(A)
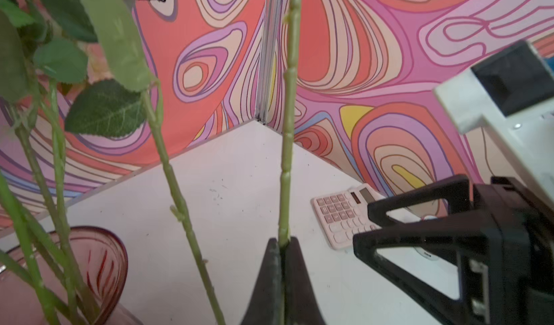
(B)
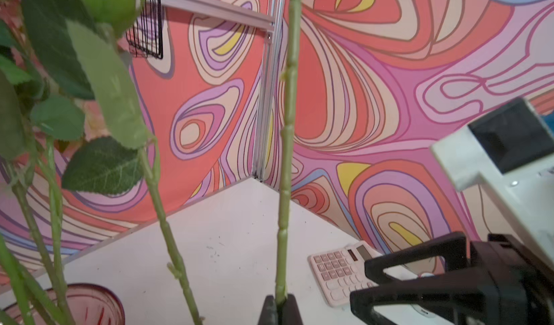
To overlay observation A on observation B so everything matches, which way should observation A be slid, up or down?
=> down
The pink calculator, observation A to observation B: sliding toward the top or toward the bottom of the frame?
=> toward the bottom
